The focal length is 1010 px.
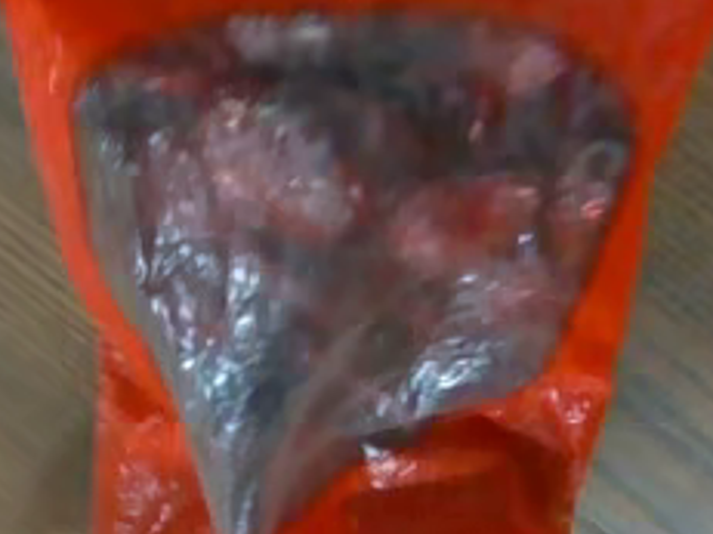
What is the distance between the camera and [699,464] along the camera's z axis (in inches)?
7.00

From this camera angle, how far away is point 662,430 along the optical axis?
17.7cm

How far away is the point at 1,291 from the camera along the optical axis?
0.603 feet

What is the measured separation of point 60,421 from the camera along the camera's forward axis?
0.188 meters

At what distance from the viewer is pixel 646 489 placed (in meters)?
0.180

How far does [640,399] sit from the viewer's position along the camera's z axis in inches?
6.94
